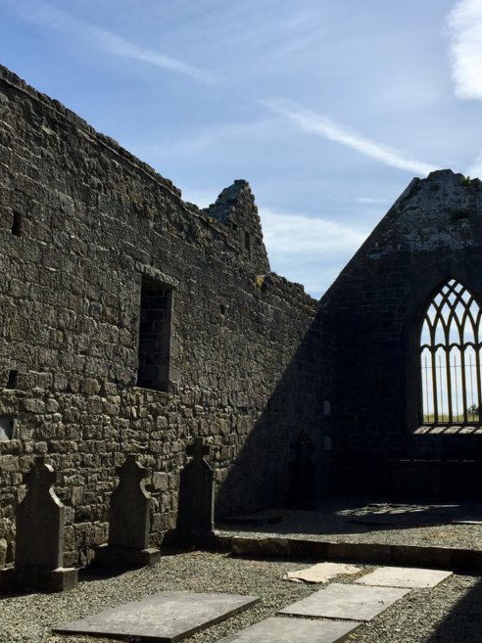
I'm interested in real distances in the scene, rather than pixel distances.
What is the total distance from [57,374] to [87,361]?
0.52 m

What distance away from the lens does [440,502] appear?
14207 millimetres

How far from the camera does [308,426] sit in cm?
1442

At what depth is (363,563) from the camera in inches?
300

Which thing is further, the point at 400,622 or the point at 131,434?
the point at 131,434

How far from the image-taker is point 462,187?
54.6 ft

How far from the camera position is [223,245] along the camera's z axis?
11.4m

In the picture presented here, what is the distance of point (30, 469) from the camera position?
682 cm

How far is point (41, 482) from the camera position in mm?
6403

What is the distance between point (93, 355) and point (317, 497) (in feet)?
26.0

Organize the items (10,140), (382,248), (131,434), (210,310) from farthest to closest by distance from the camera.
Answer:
(382,248) → (210,310) → (131,434) → (10,140)

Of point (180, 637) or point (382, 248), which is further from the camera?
point (382, 248)

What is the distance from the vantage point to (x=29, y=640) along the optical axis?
460 cm

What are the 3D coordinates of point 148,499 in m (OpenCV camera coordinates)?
(-0.88, 1.69, 7.48)

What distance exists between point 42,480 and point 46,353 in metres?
1.31

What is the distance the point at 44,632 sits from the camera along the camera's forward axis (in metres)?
4.81

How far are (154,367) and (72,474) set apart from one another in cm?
229

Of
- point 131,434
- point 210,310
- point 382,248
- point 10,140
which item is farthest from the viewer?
point 382,248

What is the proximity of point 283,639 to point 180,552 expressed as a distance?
163 inches

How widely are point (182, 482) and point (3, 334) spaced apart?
10.4ft

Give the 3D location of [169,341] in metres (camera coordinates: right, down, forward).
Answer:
(-0.87, 0.24, 9.61)

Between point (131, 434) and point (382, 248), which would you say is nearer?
point (131, 434)

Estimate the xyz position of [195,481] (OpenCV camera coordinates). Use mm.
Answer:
(-518, 1807, 8950)
